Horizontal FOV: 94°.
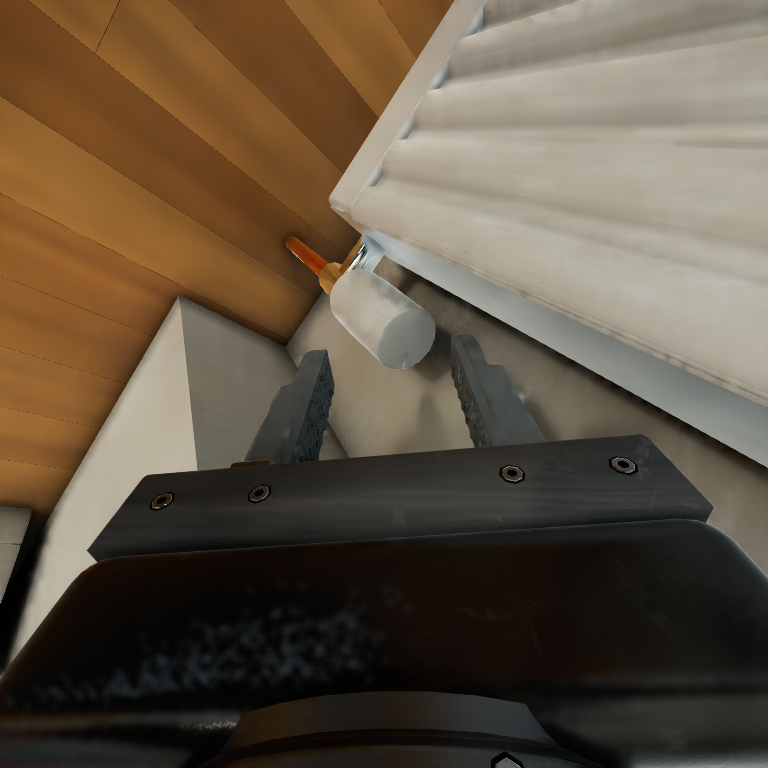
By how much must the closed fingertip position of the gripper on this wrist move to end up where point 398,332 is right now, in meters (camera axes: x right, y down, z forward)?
(0.005, -0.019, 0.039)

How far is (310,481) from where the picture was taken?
74mm

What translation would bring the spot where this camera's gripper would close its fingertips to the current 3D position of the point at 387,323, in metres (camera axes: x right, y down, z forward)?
(-0.001, -0.023, 0.033)

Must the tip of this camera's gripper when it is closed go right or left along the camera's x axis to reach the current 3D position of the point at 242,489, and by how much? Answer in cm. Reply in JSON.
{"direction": "left", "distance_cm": 3.2}

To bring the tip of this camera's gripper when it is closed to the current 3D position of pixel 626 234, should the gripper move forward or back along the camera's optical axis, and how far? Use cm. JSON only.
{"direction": "back", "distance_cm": 5.5}

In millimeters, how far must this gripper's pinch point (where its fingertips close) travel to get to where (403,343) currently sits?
48

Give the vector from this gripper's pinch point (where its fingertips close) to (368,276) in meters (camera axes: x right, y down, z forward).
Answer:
(-0.013, -0.061, 0.074)

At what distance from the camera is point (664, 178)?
0.101 meters

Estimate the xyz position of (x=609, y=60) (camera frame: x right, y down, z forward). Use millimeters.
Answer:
(86, -123, 137)

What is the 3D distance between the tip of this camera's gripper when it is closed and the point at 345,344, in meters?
0.209

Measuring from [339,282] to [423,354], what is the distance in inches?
3.12

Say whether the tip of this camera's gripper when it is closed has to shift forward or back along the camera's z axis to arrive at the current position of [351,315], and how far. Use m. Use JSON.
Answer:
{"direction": "forward", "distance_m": 0.061}

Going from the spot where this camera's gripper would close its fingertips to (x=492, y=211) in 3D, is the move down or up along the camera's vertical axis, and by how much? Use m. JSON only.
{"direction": "up", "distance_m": 0.062}

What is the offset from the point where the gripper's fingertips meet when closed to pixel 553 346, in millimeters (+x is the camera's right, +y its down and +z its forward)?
(78, -8, 8)

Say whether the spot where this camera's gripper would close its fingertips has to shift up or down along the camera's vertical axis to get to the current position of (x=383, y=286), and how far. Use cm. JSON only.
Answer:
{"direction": "up", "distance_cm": 5.1}

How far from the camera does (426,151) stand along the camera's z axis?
194 mm

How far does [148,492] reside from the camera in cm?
7.7

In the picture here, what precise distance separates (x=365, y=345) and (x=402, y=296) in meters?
0.037

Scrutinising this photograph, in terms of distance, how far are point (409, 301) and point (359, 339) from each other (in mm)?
40

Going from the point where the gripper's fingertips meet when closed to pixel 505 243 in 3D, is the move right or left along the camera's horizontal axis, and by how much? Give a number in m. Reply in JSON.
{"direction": "right", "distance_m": 0.042}
